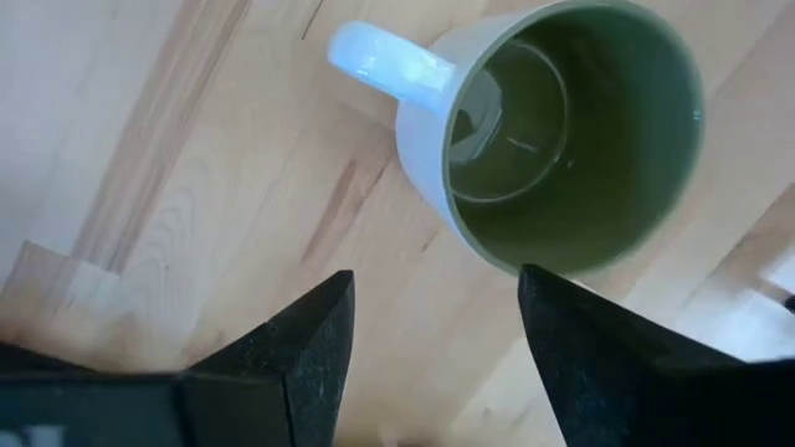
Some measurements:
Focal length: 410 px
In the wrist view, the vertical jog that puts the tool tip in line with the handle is 6.1 cm up.
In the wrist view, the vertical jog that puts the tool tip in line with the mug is 4.5 cm up.
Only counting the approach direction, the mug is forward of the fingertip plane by 12.3 cm.
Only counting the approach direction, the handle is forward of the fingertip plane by 3.8 cm.
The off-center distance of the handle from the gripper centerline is 1.7 cm left.
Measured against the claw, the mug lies right.
